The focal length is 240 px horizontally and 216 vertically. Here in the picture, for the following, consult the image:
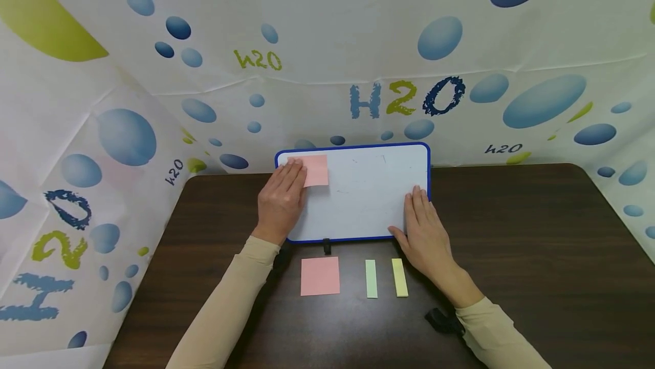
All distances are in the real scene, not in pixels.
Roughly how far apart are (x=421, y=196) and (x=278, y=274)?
33.3 cm

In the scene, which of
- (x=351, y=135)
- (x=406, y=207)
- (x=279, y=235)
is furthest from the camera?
(x=351, y=135)

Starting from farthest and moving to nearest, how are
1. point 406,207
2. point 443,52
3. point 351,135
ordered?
point 351,135 → point 406,207 → point 443,52

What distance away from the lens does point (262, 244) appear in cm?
41.4

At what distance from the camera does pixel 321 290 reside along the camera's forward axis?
47.0 centimetres

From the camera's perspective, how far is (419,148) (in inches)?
18.39

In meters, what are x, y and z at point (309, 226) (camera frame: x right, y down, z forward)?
(-0.052, 0.097, 0.493)

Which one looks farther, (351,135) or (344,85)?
(351,135)

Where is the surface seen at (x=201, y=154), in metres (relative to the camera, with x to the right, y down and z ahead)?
(-0.359, -0.088, 0.660)

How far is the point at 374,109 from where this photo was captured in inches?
17.81

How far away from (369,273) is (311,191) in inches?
8.27

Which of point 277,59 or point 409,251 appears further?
point 409,251

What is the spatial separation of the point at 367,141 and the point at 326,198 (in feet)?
0.558

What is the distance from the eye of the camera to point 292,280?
1.594 ft

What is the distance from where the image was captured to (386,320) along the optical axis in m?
0.433

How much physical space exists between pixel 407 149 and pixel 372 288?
299 millimetres

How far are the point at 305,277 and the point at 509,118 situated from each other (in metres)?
0.531

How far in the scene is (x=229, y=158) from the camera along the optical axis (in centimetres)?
59.4

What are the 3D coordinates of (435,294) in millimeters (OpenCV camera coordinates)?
(189, 229, 458)

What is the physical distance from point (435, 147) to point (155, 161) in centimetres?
66.0

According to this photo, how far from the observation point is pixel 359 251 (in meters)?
0.519

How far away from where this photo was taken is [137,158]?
507 millimetres

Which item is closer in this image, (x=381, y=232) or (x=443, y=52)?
(x=443, y=52)
